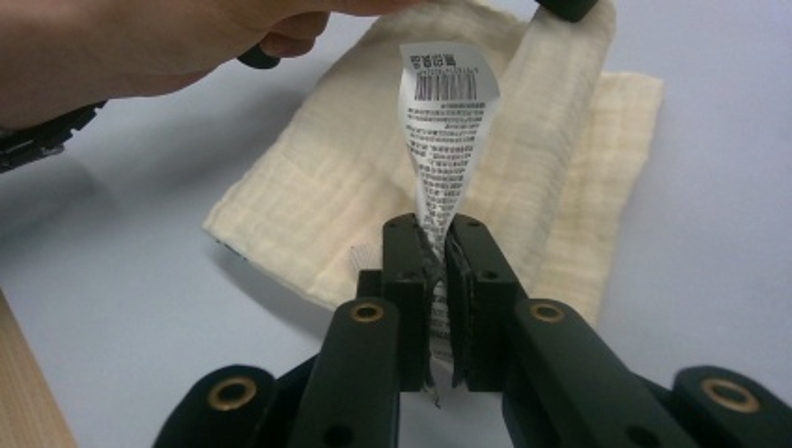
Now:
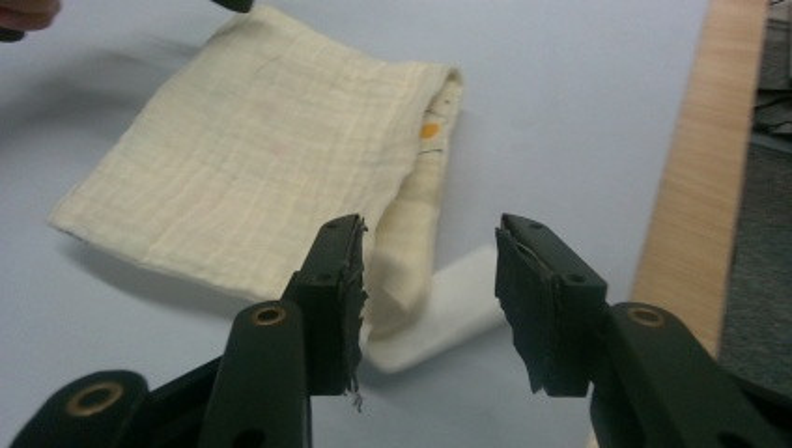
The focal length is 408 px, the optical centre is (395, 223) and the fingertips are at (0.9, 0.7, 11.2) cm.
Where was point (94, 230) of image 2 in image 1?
[254, 246]
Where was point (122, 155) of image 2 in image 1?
[284, 156]
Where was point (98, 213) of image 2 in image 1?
[259, 226]
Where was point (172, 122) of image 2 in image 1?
[335, 113]
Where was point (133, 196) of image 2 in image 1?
[297, 207]
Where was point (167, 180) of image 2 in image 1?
[334, 187]
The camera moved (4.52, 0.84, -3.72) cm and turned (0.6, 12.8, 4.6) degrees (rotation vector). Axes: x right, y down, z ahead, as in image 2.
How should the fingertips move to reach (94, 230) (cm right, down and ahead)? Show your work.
Match in image 1: (254, 246)
Lens distortion: small
Without the rotation = (254, 246) rotated by (-0.6, -12.8, -4.6) degrees = (144, 270)
Disparity in x = 144 − 94 = 50 px
Pixels from centre = 144 − 395 = -251 px
Depth = (focal length × move right − pixels from centre × move ahead) / disparity = (408 × 4.52 − (-251) × (-3.72)) / 50 = (1844.16 − 933.72) / 50 = 910.44 / 50 = 18.2 cm
Right of the camera = (x − centre x) × depth / focal length = (94 − 395) × 18.2 / 408 = -13.4 cm
Down from the camera = (y − centre y) × depth / focal length = (230 − 223) × 18.2 / 408 = 0.3 cm
Offset = (right, down, depth) − fingertips = (-13.4, 0.3, 18.2) − (0.9, 0.7, 11.2) = (-14.3, -0.4, 7.0) cm
Between the fingers? no
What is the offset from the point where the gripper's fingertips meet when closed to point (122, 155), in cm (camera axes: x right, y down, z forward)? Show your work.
Match in image 1: (284, 156)
Lens distortion: small
Without the rotation = (284, 156) rotated by (-0.6, -12.8, -4.6) degrees = (173, 168)
Disparity in x = 173 − 122 = 51 px
Pixels from centre = 173 − 395 = -222 px
Depth = (focal length × move right − pixels from centre × move ahead) / disparity = (408 × 4.52 − (-222) × (-3.72)) / 51 = (1844.16 − 825.84) / 51 = 1018.32 / 51 = 20.0 cm
Right of the camera ≈ -13.5 cm
Down from the camera ≈ -3.3 cm
Offset = (right, down, depth) − fingertips = (-13.5, -3.3, 20.0) − (0.9, 0.7, 11.2) = (-14.4, -4.0, 8.8) cm
Between the fingers? no
